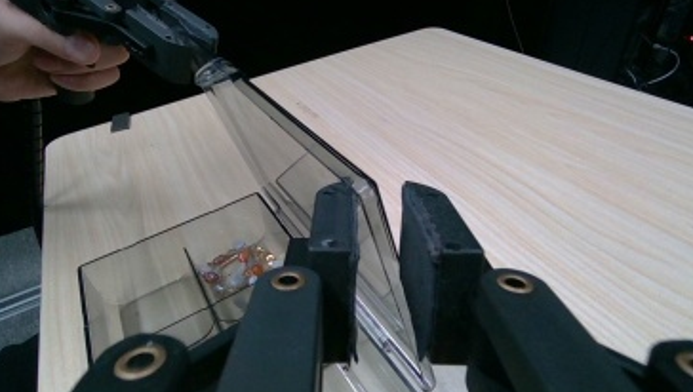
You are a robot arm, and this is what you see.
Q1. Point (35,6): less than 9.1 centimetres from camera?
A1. No.

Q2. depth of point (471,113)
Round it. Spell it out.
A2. Forty-five centimetres.

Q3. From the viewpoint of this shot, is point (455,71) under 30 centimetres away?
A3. No.

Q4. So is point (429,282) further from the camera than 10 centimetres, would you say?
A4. No.

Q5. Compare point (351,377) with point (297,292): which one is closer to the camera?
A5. Point (297,292).

